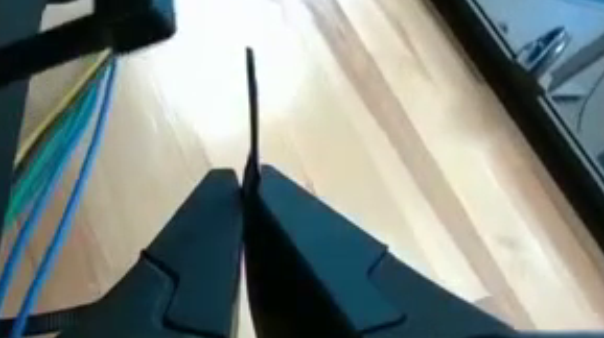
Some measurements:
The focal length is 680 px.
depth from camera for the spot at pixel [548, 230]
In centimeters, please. 38.4 cm
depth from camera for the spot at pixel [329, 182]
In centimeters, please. 28.8 cm
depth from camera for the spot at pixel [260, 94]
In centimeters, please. 29.0 cm
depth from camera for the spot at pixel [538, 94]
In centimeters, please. 42.4 cm
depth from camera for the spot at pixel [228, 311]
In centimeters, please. 6.4 cm
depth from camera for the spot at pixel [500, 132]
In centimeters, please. 41.3 cm
